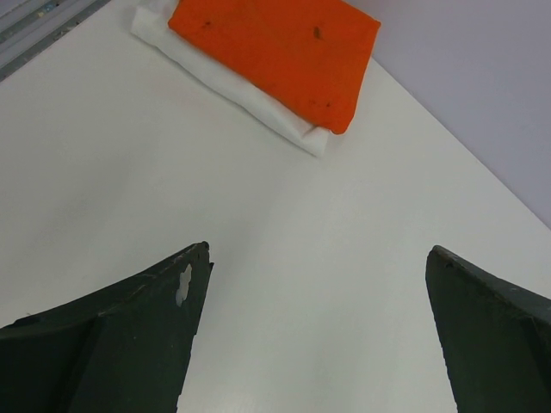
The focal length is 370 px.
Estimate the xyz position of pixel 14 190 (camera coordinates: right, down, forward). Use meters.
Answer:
(-0.204, -0.013, 0.313)

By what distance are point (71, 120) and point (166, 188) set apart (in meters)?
0.10

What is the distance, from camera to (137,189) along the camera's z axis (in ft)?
1.17

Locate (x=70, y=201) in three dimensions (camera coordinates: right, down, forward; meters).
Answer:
(-0.170, -0.004, 0.328)

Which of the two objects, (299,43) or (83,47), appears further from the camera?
(299,43)

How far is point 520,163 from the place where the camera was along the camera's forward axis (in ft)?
1.99

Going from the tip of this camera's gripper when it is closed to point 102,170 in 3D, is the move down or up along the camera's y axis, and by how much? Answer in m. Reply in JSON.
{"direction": "up", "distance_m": 0.051}

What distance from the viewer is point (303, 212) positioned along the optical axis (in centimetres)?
43.0

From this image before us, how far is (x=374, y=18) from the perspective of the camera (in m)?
0.53

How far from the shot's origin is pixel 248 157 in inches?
16.49

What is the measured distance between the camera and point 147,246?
0.34m

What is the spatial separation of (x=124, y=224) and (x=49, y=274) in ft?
0.22

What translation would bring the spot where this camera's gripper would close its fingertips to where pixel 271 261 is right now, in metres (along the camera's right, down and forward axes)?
(-0.019, 0.039, 0.246)

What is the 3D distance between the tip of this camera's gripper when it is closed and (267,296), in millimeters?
243

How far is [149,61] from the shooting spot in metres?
0.40

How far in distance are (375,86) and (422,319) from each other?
347 millimetres

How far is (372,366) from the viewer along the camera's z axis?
410 millimetres

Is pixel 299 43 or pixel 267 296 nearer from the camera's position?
pixel 267 296

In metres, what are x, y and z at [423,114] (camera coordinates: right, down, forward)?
(0.246, -0.153, 0.596)

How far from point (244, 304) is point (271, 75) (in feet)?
0.78

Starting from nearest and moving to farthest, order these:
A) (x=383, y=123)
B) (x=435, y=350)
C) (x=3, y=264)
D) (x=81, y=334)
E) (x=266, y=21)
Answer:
(x=81, y=334), (x=3, y=264), (x=266, y=21), (x=435, y=350), (x=383, y=123)

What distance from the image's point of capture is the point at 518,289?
0.301ft

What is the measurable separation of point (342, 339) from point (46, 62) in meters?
0.40

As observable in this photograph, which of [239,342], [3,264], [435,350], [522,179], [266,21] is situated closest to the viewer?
[3,264]

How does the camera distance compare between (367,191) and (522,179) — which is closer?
(367,191)

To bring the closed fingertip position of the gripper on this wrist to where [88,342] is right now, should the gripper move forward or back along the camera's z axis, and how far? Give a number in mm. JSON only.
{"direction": "back", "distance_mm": 72}

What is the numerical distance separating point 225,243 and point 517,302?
0.31m
